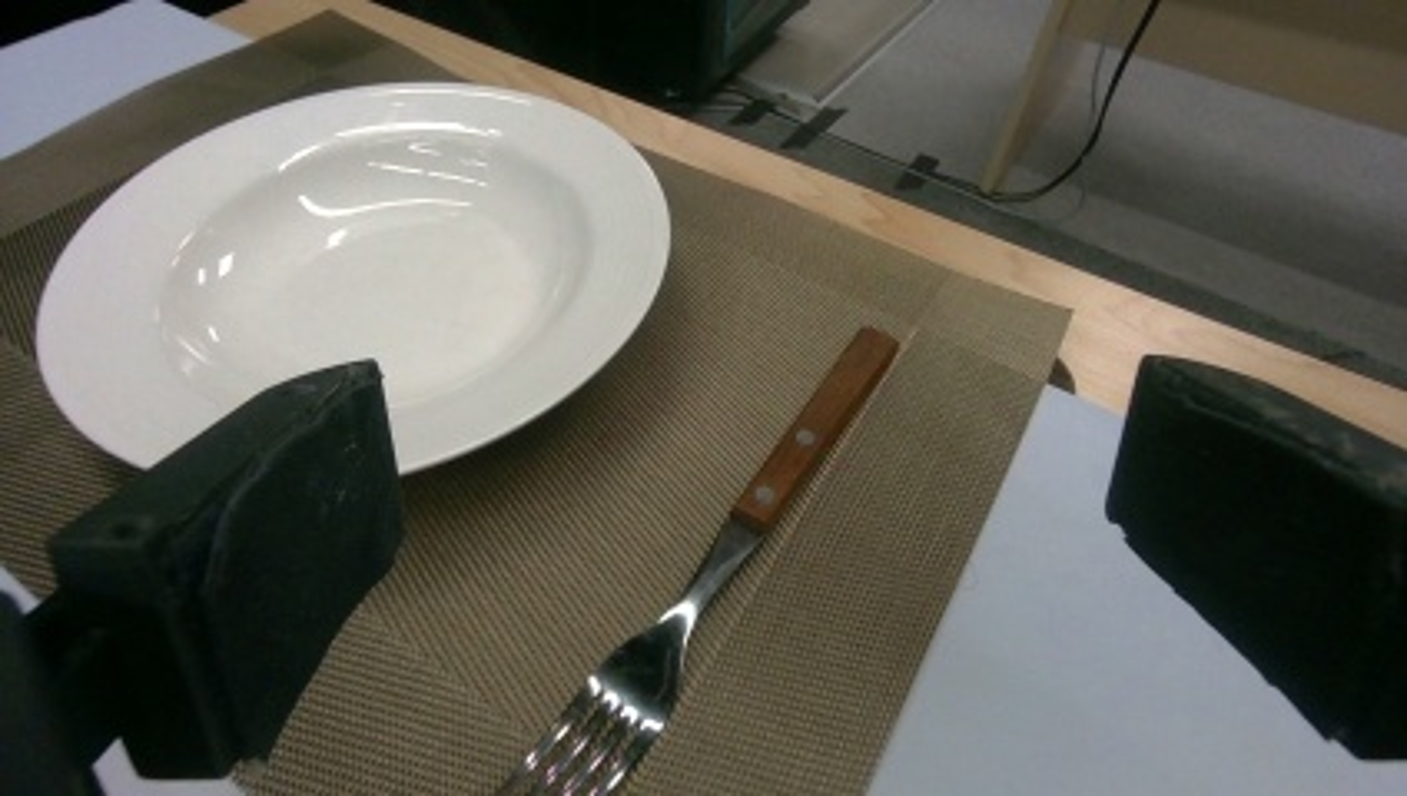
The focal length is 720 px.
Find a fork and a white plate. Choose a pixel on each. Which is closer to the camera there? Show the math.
Fork: pixel (602, 734), depth ≈ 19.4 cm
White plate: pixel (416, 223), depth ≈ 30.8 cm
Comparison: 19.4 < 30.8
Closer: fork
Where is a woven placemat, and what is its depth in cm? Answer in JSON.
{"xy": [565, 522], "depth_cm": 23.3}
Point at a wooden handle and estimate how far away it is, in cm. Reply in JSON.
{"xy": [837, 399], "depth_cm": 25.6}
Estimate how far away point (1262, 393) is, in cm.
7.5
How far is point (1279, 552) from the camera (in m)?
0.069
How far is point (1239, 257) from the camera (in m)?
1.428
